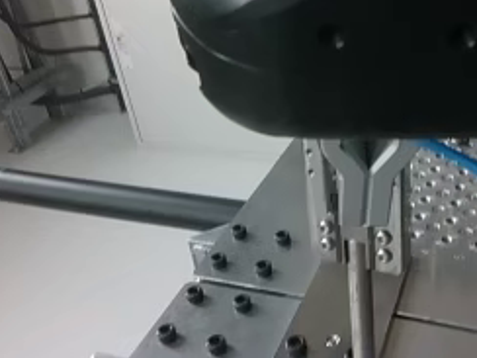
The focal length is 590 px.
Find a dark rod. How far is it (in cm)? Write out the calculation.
Location: (131, 204)
Edge pixels: (66, 210), (70, 179)
Size in the image = sqrt((70 - 66)^2 + (210 - 179)^2) = 31 px
Actual size: about 2.7 cm
Depth = focal length * actual size / size in the image = 590 * 2.7 / 31 = 51.4 cm
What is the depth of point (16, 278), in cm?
147.3
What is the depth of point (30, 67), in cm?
209.0
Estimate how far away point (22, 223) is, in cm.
166.4
